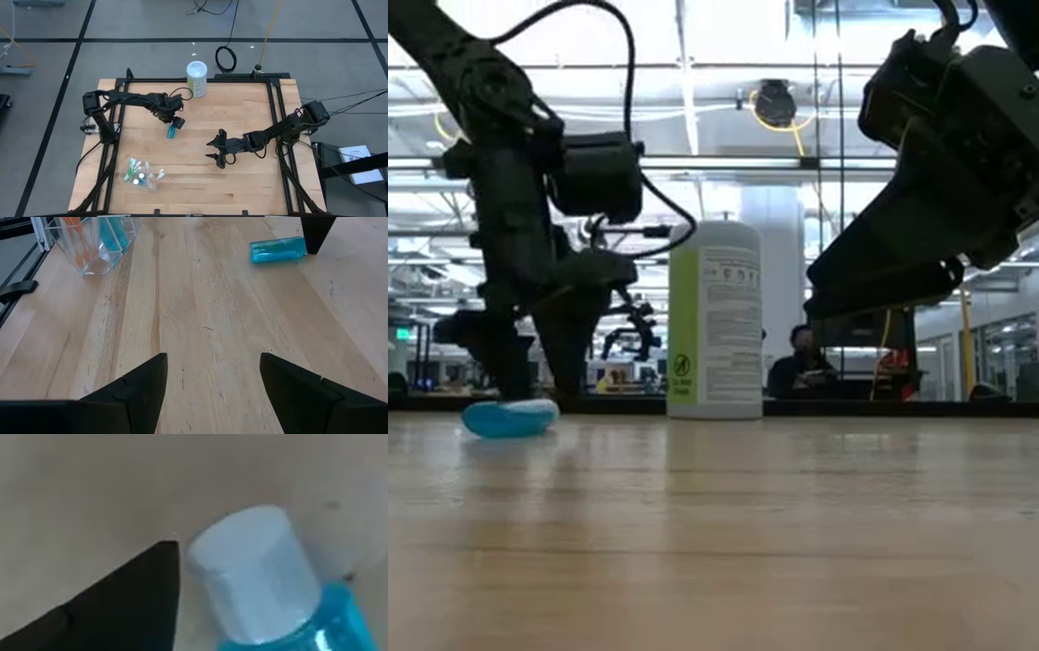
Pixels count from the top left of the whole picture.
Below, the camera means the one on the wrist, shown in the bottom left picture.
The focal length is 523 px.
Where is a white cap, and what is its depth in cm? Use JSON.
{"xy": [252, 564], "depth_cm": 9.5}
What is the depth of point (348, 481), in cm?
12.2
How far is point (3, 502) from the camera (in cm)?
10.6
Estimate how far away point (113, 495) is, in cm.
11.1
